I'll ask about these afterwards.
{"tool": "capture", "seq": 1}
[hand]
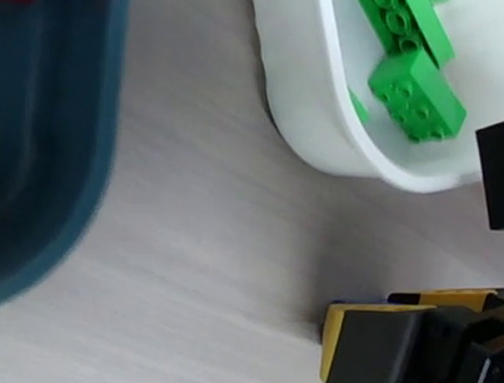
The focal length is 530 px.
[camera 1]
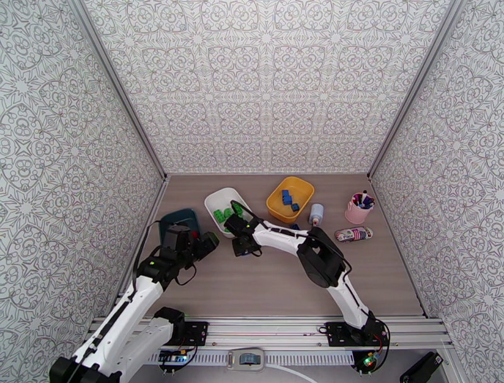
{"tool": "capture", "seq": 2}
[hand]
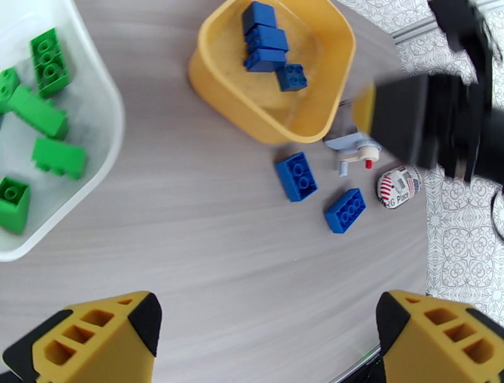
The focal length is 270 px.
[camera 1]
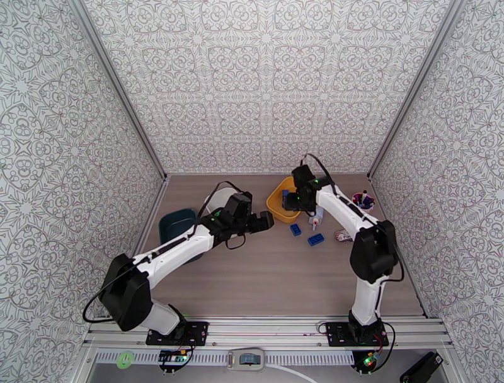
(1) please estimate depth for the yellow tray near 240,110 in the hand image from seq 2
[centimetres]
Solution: 23.3
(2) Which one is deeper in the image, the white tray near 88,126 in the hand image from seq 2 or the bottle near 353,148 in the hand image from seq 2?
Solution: bottle
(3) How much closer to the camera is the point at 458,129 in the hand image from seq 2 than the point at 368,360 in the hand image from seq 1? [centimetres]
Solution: 8.7
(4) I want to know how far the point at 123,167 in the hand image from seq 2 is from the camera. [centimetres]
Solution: 21.4
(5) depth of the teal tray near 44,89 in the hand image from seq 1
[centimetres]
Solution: 18.7
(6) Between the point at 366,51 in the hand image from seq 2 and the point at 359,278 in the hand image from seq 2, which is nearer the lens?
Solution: point at 359,278 in the hand image from seq 2
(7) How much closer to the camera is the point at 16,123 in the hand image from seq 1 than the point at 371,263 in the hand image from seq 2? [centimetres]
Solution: 22.1
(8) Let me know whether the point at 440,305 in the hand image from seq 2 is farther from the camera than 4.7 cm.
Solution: Yes
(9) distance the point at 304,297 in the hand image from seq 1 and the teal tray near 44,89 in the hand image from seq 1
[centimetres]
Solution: 15.4
